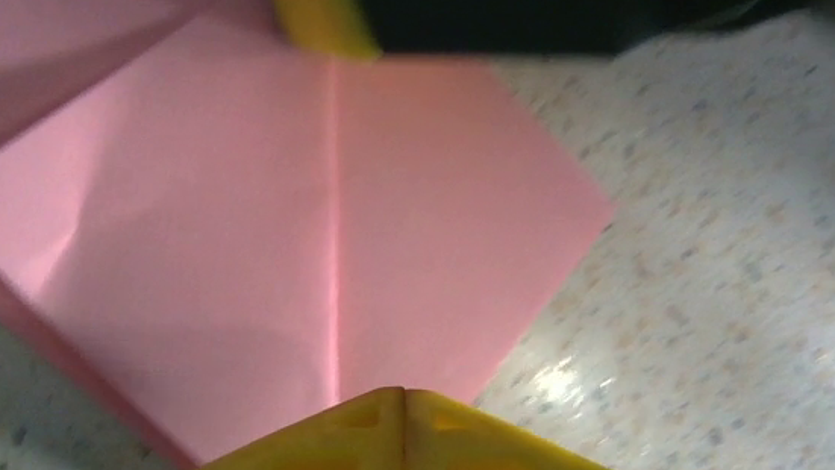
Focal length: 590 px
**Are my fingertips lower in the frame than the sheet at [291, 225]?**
Yes.

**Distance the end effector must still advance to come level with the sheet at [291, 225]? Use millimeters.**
~31 mm.

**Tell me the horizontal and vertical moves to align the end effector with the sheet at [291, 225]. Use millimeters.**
Left 22 mm and up 18 mm.

